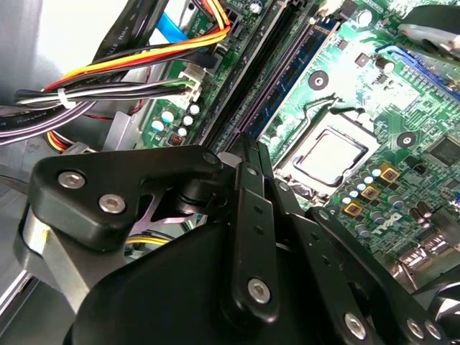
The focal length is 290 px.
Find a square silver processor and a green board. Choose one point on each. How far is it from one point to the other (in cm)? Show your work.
Square silver processor: pixel (339, 141), depth ≈ 18.8 cm
Green board: pixel (403, 104), depth ≈ 17.6 cm
Offset across the image ≈ 4.2 cm
Depth offset = 18.8 − 17.6 = 1.2 cm
Straight-line distance = √(offset across the image² + depth offset²) = √(4.2² + 1.2²) = 4.4 cm
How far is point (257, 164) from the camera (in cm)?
13.6
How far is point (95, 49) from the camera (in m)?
0.185
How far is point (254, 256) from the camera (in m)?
0.073
